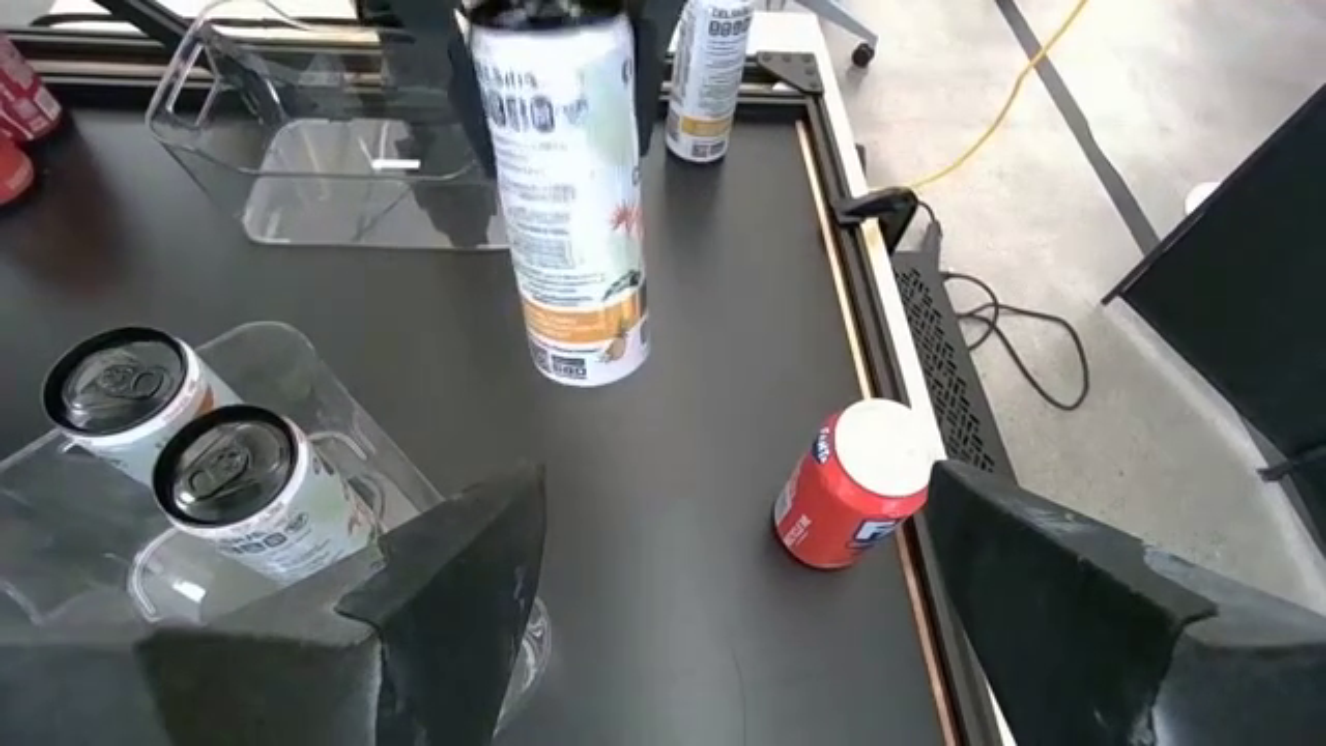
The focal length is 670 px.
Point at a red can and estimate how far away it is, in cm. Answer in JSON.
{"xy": [858, 483], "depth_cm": 33.4}
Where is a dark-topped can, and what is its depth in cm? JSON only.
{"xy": [131, 384], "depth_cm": 28.4}
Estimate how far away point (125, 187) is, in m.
0.54
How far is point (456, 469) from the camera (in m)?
0.45
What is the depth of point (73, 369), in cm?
28.4
